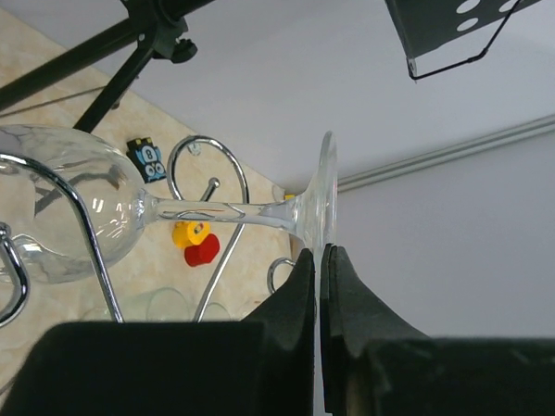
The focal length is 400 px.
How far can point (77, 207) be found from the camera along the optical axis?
15.5 centimetres

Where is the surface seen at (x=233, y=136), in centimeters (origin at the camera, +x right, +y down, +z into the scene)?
(-8.9, -14.8, 84.4)

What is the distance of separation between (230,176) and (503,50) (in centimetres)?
58.5

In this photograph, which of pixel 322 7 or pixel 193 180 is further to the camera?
pixel 193 180

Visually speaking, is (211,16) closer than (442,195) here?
Yes

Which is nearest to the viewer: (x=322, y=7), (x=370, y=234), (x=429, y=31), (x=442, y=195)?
(x=429, y=31)

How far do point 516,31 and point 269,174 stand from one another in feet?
2.010

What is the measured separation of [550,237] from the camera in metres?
0.813

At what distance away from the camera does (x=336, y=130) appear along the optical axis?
0.849 metres

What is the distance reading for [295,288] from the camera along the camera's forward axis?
3.96 inches

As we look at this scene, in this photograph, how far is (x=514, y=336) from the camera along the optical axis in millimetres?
31

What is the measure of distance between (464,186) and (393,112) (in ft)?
0.964

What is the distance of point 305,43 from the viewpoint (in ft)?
2.019

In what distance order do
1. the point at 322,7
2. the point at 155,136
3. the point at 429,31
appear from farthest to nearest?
the point at 155,136
the point at 322,7
the point at 429,31

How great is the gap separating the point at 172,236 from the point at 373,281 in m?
0.533

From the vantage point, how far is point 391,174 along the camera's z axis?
1.021 metres

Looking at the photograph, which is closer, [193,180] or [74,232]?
[74,232]

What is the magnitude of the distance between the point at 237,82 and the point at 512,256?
0.692 m

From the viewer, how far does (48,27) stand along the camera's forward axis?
554 millimetres

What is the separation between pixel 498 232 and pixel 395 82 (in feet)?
1.435

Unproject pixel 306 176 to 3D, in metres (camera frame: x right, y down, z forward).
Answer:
(0.077, -0.082, 1.038)

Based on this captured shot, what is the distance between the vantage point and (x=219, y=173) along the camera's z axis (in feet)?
2.783

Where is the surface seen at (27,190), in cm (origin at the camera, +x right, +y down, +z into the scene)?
(-8.7, -0.6, 15.0)
